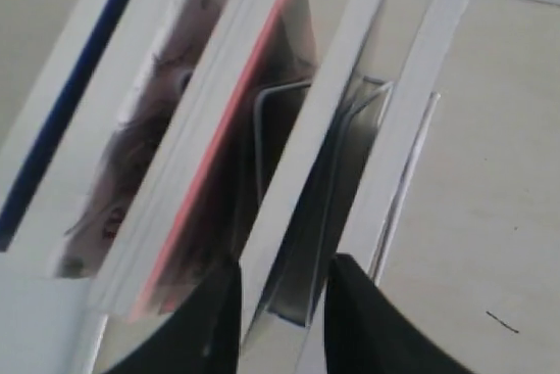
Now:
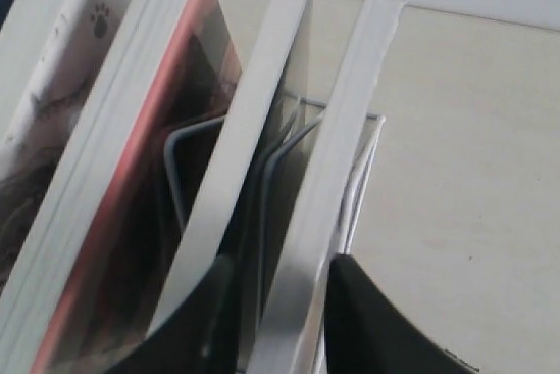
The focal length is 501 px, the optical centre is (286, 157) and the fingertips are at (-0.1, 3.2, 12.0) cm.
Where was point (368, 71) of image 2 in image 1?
[436, 51]
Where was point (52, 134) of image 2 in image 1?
[164, 89]
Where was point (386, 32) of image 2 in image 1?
[455, 14]
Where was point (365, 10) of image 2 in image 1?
out of view
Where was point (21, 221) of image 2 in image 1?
[136, 159]
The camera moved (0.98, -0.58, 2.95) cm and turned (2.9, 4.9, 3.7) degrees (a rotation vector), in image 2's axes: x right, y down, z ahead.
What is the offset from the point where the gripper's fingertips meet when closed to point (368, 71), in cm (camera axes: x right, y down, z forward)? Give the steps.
Match in image 1: (436, 51)
Lens distortion: small, but the point shifts too little to triangulate reliably
Estimated depth: about 14.3 cm
Right of the camera = (x - centre x) * depth / focal length = (368 - 286) * 14.3 / 501 = 2.3 cm
Down from the camera = (y - centre y) * depth / focal length = (71 - 157) * 14.3 / 501 = -2.5 cm
Offset = (right, down, depth) - fingertips = (2.3, -2.5, 14.3) - (-0.1, 3.2, 12.0) = (2.4, -5.7, 2.3) cm
Between the fingers? no
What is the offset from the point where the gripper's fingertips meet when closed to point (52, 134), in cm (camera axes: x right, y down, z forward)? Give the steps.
Match in image 1: (164, 89)
Lens distortion: small
With the camera's turn undone = (164, 89) rotated by (-2.9, -4.9, -3.7) degrees = (115, 123)
Disparity in x = 115 - 52 = 63 px
Pixels from centre = 115 - 286 = -171 px
Depth = (focal length * move right - pixels from centre * move ahead) / disparity = (501 * 0.98 - (-171) * 2.95) / 63 = (490.98 - (-504.45)) / 63 = 995.43 / 63 = 15.8 cm
Right of the camera = (x - centre x) * depth / focal length = (52 - 286) * 15.8 / 501 = -7.4 cm
Down from the camera = (y - centre y) * depth / focal length = (134 - 157) * 15.8 / 501 = -0.7 cm
Offset = (right, down, depth) - fingertips = (-7.4, -0.7, 15.8) - (-0.1, 3.2, 12.0) = (-7.3, -3.9, 3.8) cm
Between the fingers? no
